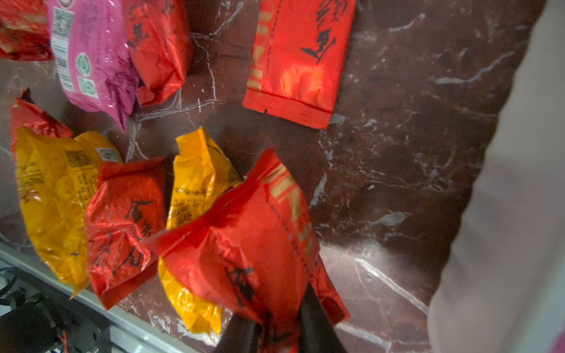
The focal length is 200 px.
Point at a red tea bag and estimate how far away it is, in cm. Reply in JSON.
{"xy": [303, 30], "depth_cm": 10.2}
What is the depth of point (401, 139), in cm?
10.8
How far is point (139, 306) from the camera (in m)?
0.213
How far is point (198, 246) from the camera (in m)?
0.066
